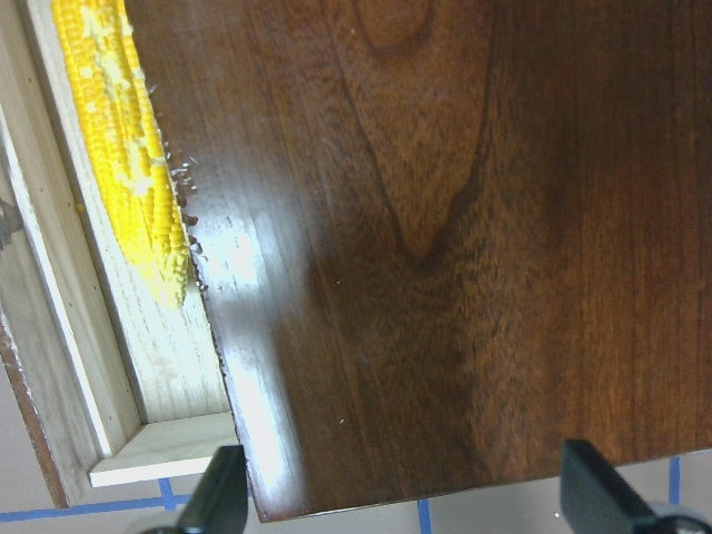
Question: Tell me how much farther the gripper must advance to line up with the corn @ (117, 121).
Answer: 10.3 centimeters

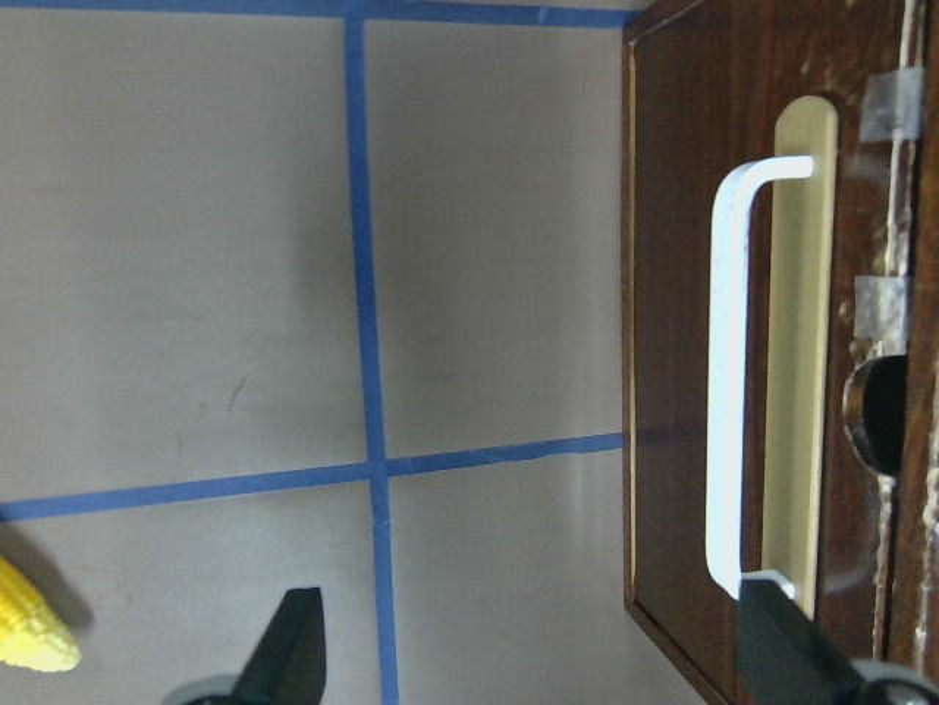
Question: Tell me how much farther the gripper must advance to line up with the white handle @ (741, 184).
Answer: 8.5 centimeters

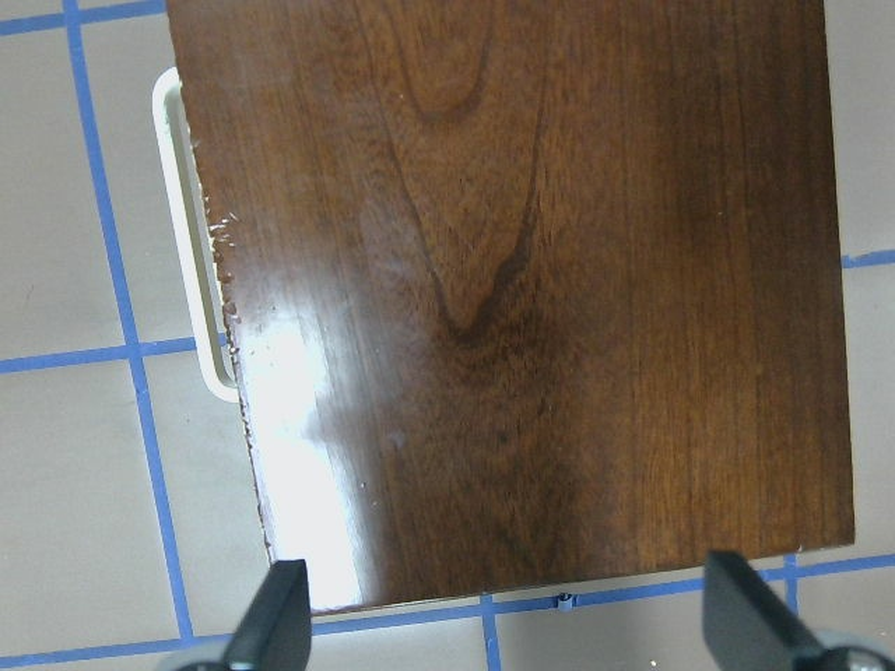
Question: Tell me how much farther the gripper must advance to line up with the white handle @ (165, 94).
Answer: 16.9 centimeters

